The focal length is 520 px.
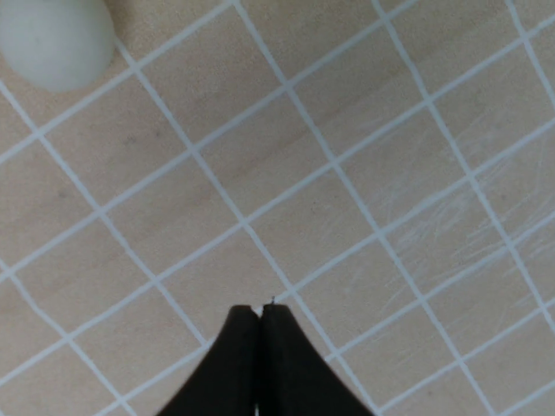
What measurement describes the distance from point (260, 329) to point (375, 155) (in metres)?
0.14

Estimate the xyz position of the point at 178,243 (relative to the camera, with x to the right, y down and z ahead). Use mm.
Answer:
(-43, 15, 223)

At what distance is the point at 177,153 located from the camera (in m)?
0.21

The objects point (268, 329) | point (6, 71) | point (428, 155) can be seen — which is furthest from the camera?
point (428, 155)

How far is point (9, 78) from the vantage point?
0.20 m

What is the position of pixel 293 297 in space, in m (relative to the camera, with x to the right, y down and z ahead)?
(0.007, 0.041, 0.237)

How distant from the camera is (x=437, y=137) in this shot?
0.23 m

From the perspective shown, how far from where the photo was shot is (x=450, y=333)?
252 millimetres

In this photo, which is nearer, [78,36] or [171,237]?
[78,36]

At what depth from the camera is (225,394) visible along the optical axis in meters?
0.08

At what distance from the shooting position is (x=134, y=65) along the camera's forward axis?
20.5cm

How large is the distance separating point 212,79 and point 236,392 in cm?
15.5

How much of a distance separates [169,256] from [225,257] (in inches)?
0.96

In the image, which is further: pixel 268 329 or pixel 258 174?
pixel 258 174

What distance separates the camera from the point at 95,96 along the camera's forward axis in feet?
0.67

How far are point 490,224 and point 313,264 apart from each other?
0.271 feet

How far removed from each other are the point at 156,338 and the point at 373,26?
162 mm

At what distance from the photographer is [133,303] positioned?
226 millimetres

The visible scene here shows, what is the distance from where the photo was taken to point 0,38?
0.17m

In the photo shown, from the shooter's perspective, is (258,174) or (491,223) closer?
(258,174)

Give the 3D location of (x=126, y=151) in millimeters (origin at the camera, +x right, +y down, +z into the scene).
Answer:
(-62, -23, 212)

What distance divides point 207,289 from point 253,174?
5.6 cm

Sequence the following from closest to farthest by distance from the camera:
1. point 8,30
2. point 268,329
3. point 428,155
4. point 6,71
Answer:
point 268,329, point 8,30, point 6,71, point 428,155
